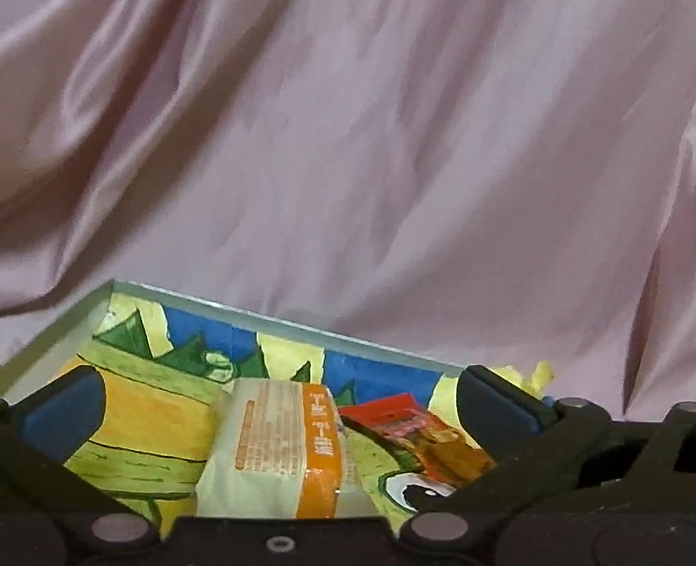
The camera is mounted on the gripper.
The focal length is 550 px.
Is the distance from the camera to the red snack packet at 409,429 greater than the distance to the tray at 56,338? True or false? true
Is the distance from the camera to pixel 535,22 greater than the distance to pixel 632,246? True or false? false
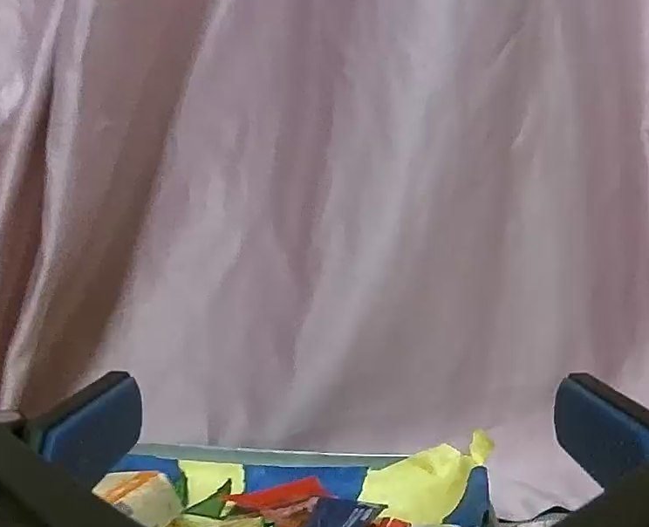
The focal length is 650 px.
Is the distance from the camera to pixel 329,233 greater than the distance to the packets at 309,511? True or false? true
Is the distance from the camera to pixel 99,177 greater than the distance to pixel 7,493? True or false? true
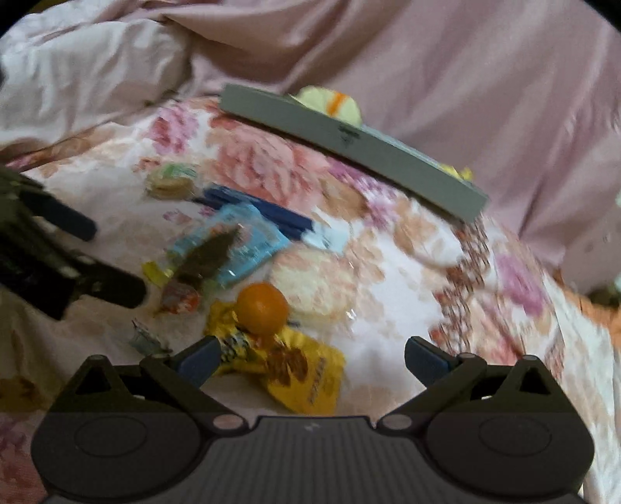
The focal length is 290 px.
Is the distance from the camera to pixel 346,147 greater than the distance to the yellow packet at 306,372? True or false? true
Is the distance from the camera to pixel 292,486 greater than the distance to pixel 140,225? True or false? false
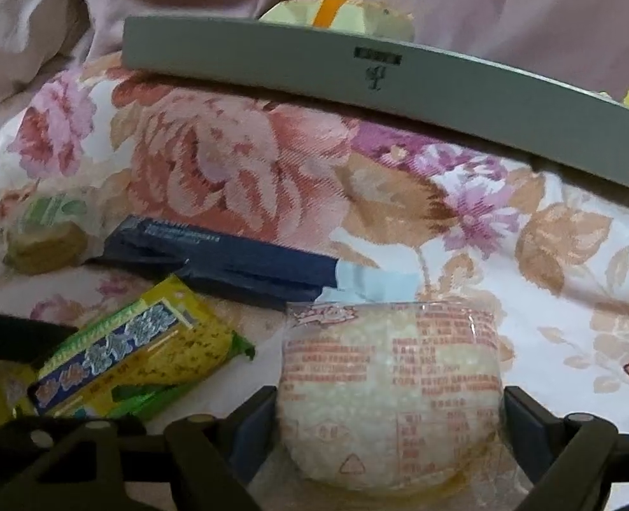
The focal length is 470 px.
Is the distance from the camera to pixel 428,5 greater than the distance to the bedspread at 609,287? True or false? true
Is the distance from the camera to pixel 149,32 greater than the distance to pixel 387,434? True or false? true
